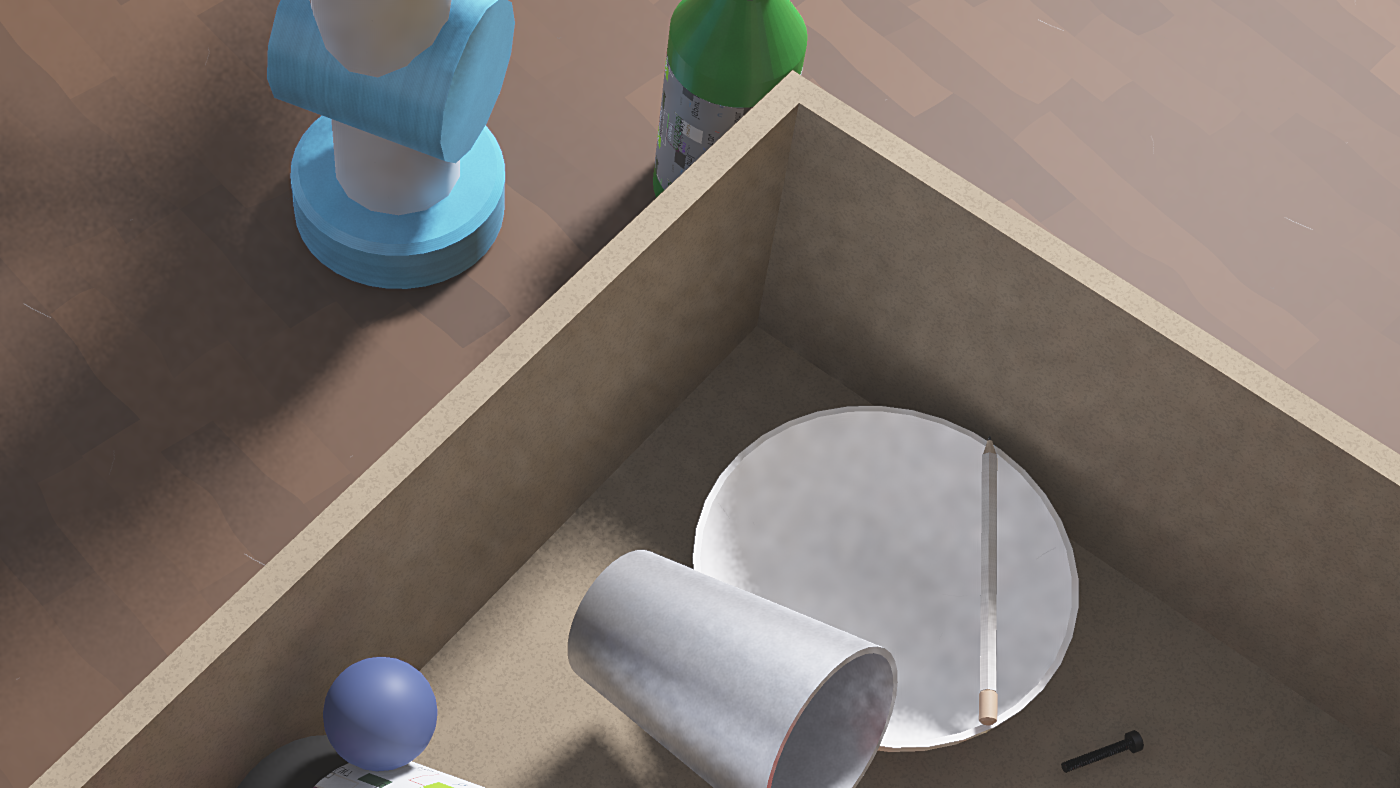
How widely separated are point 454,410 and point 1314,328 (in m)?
0.495

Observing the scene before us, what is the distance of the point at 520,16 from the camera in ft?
3.848

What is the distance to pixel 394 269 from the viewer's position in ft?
3.433

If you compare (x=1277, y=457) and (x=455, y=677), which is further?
(x=455, y=677)

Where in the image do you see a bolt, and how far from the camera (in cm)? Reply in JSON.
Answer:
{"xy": [1129, 743], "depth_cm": 95.1}

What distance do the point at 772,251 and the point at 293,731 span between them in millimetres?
322

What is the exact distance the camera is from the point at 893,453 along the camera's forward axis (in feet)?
3.281

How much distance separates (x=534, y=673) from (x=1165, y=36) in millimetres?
533

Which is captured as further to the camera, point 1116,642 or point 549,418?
point 1116,642

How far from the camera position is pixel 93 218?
107.2 cm

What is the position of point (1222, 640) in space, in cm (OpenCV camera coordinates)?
(24.1, 11.4, 99.0)

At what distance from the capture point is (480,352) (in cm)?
104.8

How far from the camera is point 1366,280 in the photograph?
112.2 cm

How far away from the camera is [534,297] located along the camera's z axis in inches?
42.08

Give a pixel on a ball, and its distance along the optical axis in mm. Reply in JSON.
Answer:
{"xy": [380, 714], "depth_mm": 791}

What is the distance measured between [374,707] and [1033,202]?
50.0 centimetres

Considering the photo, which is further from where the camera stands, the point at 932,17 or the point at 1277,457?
the point at 932,17

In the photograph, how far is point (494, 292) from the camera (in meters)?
1.068

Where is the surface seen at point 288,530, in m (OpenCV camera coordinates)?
(-0.189, 0.063, 0.984)
